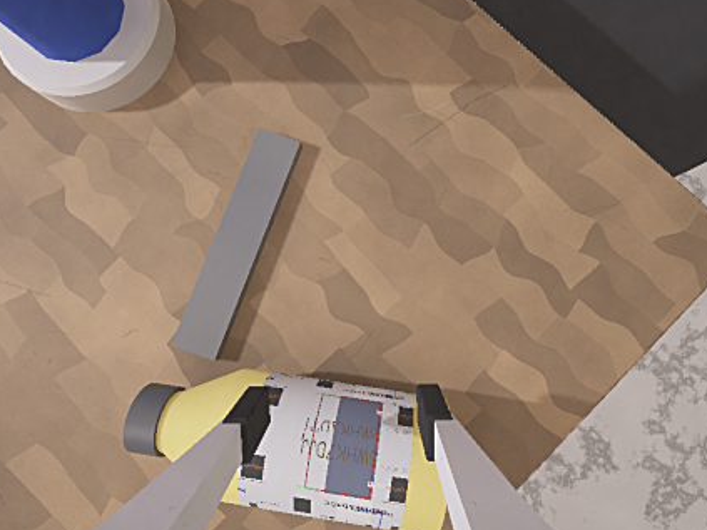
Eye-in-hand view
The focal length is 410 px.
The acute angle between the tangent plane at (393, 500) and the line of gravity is 73 deg.
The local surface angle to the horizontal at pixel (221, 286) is 0 deg.
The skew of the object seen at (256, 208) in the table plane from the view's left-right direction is 70 deg.
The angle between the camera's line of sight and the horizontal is 82 deg.
